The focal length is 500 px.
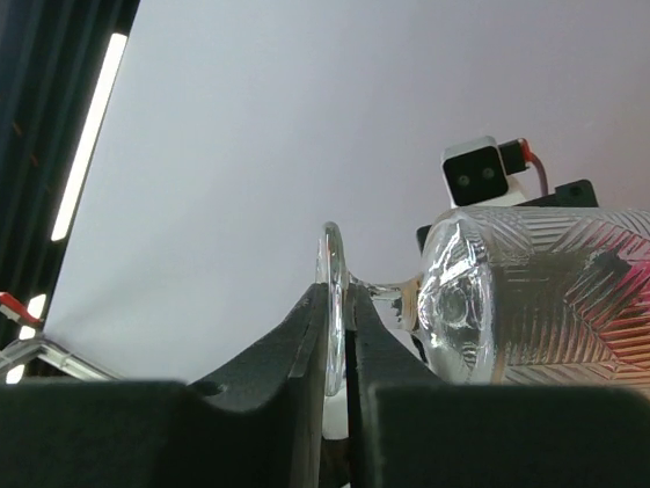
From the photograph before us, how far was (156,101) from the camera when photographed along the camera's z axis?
0.848 meters

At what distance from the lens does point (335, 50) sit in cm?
76.0

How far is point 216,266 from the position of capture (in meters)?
0.905

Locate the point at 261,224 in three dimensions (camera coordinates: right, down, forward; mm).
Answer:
(-107, -35, 864)

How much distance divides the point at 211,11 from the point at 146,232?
15.62 inches

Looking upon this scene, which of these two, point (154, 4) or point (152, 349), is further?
point (152, 349)

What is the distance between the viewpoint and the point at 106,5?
236.7 cm

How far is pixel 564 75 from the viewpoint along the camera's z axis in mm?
694

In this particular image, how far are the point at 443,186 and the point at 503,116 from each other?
13.8 centimetres

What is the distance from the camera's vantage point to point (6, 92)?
83.09 inches

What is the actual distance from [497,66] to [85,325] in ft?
2.900

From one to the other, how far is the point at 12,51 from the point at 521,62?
2.104 m

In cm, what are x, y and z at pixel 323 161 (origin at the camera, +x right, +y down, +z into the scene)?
(0.0, -13.4, 81.1)

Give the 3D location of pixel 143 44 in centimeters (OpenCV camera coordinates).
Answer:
(-29.8, -32.9, 82.9)

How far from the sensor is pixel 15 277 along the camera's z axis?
105.63 inches

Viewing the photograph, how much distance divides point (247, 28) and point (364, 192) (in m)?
0.318

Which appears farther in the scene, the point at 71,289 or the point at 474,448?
the point at 71,289

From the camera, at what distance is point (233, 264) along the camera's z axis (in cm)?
89.7

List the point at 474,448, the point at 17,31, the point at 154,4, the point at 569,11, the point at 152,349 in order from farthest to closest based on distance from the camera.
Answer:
the point at 17,31 → the point at 152,349 → the point at 154,4 → the point at 569,11 → the point at 474,448

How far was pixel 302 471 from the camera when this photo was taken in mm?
73

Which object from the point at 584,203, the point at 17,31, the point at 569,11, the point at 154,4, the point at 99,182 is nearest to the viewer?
the point at 584,203

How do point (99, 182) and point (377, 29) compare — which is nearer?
point (377, 29)

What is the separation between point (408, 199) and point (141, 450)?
2.562 ft
